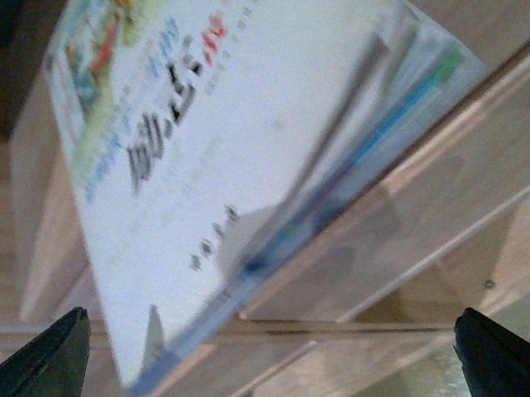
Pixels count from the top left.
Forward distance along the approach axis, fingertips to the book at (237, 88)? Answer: 4.7 cm
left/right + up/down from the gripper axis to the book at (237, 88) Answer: left: 0.7 cm, up: 4.1 cm
